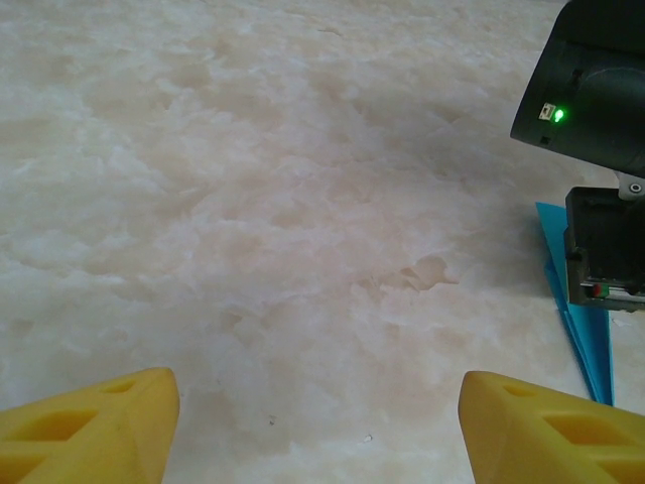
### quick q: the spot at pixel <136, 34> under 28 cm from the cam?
no

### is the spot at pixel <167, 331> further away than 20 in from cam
no

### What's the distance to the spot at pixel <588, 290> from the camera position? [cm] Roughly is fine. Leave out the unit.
23

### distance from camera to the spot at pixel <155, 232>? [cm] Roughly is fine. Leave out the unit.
28

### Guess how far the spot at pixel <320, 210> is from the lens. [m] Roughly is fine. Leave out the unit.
0.32

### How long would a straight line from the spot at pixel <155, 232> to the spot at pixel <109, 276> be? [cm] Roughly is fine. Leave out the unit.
4

